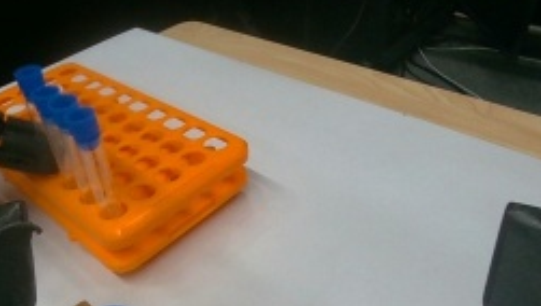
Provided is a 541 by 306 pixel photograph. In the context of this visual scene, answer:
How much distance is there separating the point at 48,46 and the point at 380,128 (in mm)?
1049

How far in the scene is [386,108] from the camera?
450mm

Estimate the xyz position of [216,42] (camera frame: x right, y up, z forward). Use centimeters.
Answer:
(-7.5, 14.9, 64.4)

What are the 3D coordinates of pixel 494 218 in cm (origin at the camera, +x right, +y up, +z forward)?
(14.9, -4.5, 33.2)

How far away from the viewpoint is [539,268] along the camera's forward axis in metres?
0.078

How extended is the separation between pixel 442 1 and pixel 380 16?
552 millimetres

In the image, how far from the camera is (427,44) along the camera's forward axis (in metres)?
2.037

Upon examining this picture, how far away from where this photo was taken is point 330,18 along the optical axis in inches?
64.89

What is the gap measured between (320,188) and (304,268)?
0.260ft

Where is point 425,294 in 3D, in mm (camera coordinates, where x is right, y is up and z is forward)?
(90, -83, 282)

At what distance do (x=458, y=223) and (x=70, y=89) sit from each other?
333 millimetres

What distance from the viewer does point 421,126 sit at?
1.399ft

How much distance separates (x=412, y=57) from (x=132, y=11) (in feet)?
3.645

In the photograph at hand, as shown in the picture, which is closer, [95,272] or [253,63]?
[95,272]

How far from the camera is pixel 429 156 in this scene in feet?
1.280

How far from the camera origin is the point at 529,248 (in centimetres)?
8.0

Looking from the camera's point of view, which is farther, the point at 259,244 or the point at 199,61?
the point at 199,61

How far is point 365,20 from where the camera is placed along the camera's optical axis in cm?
161.5

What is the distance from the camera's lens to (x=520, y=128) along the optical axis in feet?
1.484

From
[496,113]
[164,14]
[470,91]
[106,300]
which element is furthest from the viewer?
[470,91]

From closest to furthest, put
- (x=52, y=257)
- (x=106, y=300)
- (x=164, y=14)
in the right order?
(x=106, y=300) < (x=52, y=257) < (x=164, y=14)

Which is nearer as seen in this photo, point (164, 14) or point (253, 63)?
point (253, 63)

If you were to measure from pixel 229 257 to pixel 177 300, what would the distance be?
0.151ft
